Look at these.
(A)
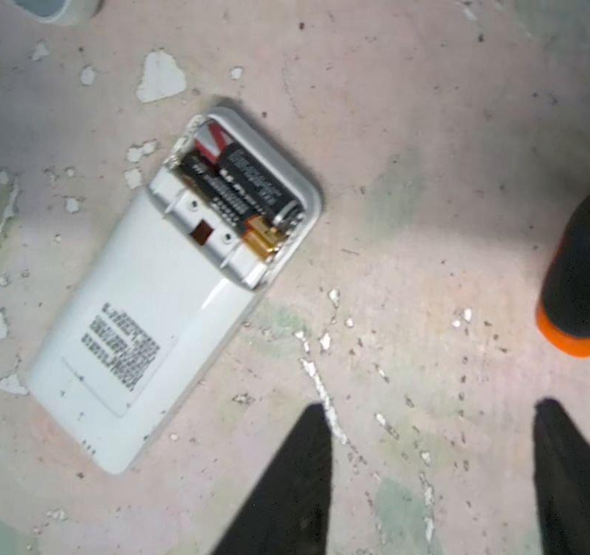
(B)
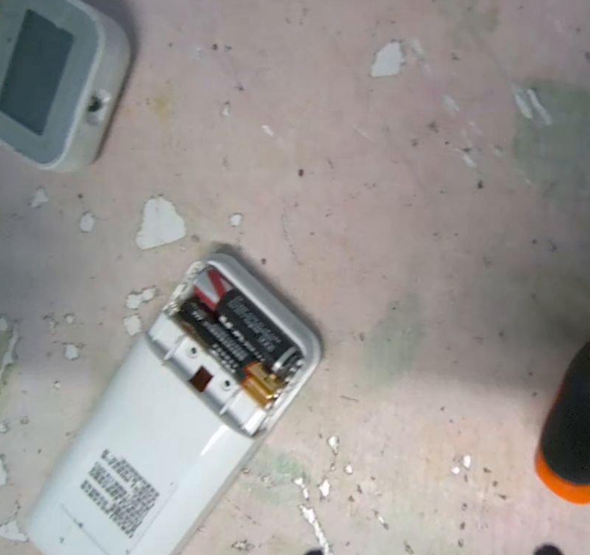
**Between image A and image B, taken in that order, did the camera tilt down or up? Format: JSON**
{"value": "up"}

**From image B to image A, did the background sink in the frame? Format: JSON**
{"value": "no"}

